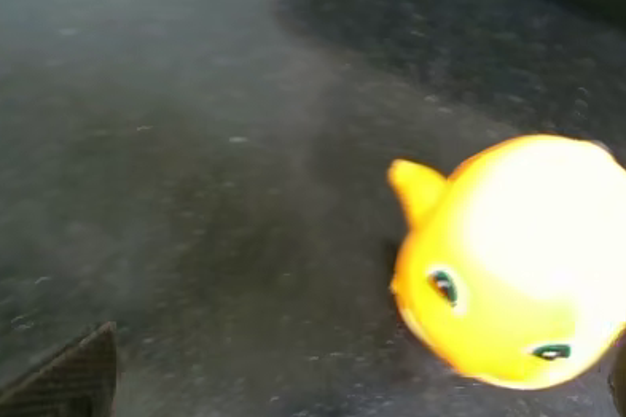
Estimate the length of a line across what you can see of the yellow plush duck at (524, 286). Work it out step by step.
True span ≈ 6.5 cm
Opposite edges: (520, 137), (527, 389)
Span in pixels = √((527 - 520)² + (389 - 137)²) = 252 px
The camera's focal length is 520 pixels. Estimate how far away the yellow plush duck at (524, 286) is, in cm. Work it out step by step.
Distance = focal length · true span / span in pixels = 520 · 6.5 / 252 = 13.4 cm
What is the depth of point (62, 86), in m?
0.308
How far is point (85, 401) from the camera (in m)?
0.088
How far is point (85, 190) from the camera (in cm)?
28.1
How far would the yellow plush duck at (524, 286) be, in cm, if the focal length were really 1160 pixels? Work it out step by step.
Distance = focal length · true span / span in pixels = 1160 · 6.5 / 252 = 29.9 cm
